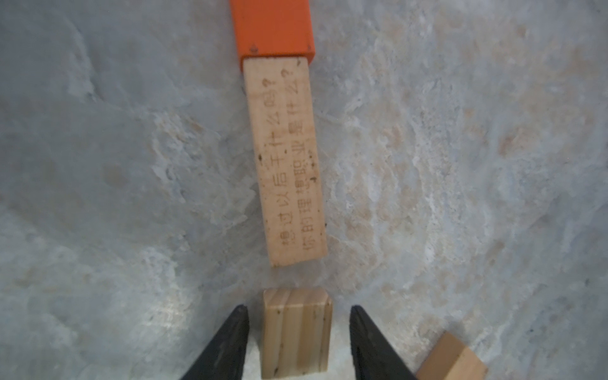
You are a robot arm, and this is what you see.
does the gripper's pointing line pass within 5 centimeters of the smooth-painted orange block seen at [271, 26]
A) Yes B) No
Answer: B
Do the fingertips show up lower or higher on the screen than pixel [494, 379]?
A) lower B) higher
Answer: B
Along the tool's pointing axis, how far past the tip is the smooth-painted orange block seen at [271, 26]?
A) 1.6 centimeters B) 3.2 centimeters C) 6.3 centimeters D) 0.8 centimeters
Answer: B
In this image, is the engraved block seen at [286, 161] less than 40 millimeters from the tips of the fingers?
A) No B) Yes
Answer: A
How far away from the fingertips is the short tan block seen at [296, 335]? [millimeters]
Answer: 8 millimeters.
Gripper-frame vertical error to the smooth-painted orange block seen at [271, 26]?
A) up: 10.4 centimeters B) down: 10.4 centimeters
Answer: A
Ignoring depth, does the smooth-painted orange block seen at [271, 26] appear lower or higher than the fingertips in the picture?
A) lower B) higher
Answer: B
